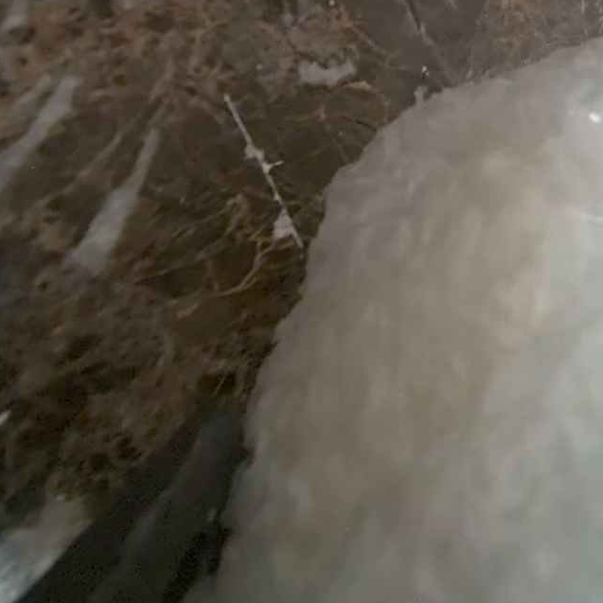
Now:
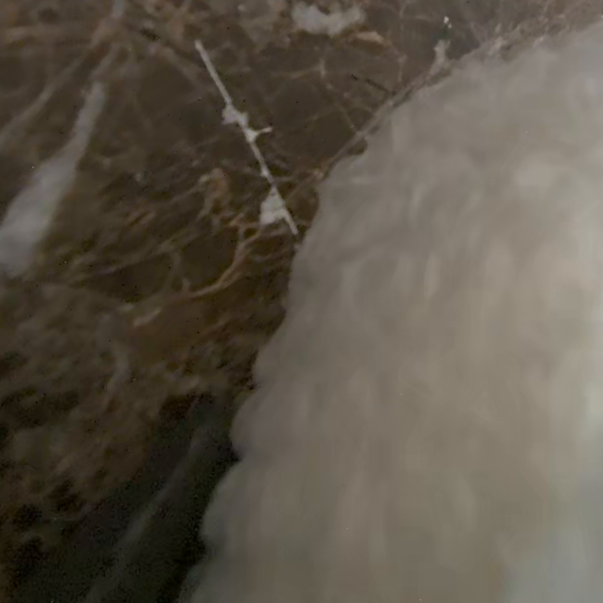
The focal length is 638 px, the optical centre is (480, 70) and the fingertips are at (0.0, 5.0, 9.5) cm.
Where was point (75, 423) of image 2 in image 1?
[134, 391]
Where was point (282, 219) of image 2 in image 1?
[290, 234]
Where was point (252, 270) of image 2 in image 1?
[266, 275]
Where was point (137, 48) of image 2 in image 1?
[182, 102]
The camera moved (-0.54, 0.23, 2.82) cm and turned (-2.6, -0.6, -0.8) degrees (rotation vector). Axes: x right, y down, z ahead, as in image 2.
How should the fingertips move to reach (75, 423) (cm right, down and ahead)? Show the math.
Same point in image 1: (134, 391)
Lens distortion: small
Without the rotation = (134, 391) rotated by (2.6, 0.6, 0.8) degrees = (146, 349)
Disparity in y = 349 - 423 = -74 px
Pixels from centre = 349 - 70 = 279 px
Depth = (focal length * move down - pixels from centre * move ahead) / disparity = (638 * 0.23 - 279 * 2.82) / (-74) = (146.74 - 786.78) / (-74) = -640.04 / (-74) = 8.6 cm
Right of the camera ~ -5.5 cm
Down from the camera ~ 4.5 cm
From the fingertips = (right, down, depth) - fingertips = (-5.5, 4.5, 8.6) - (0.0, 5.0, 9.5) = (-5.5, -0.5, -0.9) cm
Between the fingers? no
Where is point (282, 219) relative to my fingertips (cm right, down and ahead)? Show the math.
Same point in image 1: (290, 234)
Lens distortion: small
Without the rotation = (290, 234) rotated by (2.6, 0.6, 0.8) degrees = (297, 200)
Disparity in y = 200 - 219 = -19 px
Pixels from centre = 200 - 70 = 130 px
Depth = (focal length * move down - pixels from centre * move ahead) / disparity = (638 * 0.23 - 130 * 2.82) / (-19) = (146.74 - 366.6) / (-19) = -219.86 / (-19) = 11.6 cm
Right of the camera ~ -3.6 cm
Down from the camera ~ 2.5 cm
From the fingertips = (right, down, depth) - fingertips = (-3.6, 2.5, 11.6) - (0.0, 5.0, 9.5) = (-3.6, -2.5, 2.1) cm
Between the fingers? no
